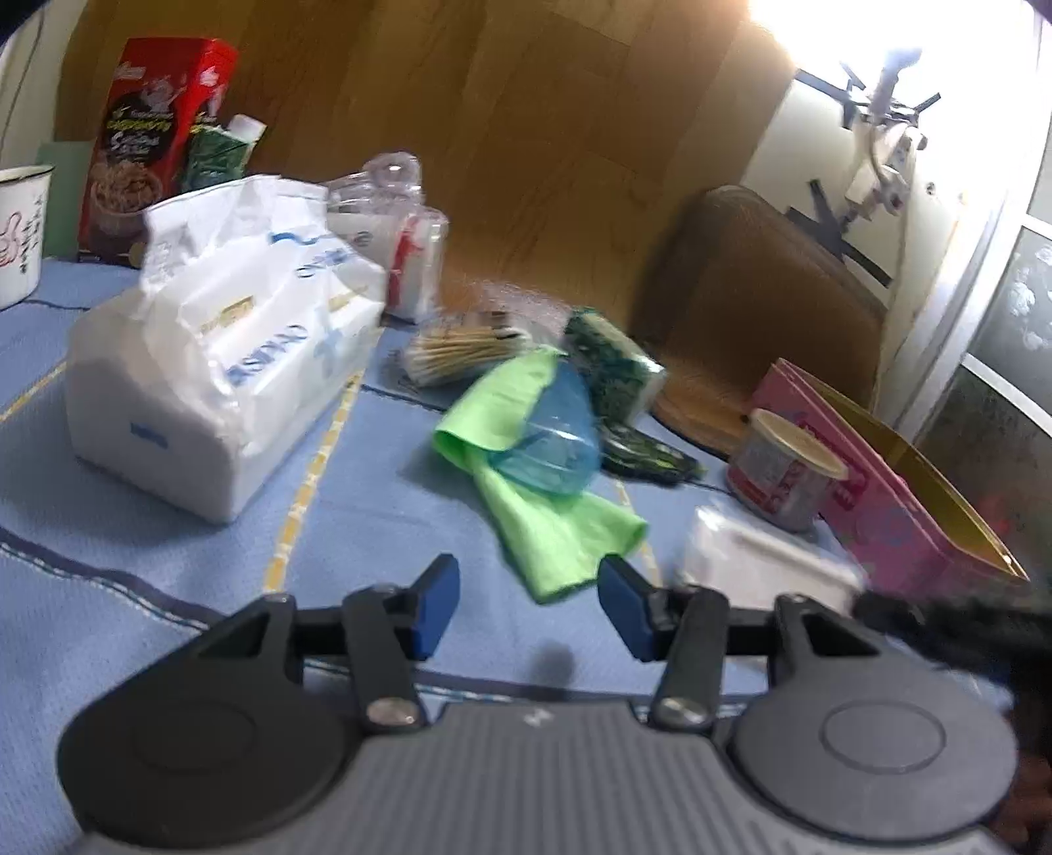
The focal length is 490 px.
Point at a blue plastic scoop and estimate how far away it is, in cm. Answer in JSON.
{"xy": [556, 438], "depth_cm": 21.4}
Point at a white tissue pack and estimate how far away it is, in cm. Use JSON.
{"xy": [217, 369], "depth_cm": 12.1}
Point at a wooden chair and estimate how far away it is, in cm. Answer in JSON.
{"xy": [757, 316], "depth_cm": 47.6}
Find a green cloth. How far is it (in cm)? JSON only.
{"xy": [524, 515], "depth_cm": 19.0}
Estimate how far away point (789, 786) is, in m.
0.041
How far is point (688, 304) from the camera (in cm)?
46.5
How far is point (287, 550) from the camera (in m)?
0.142
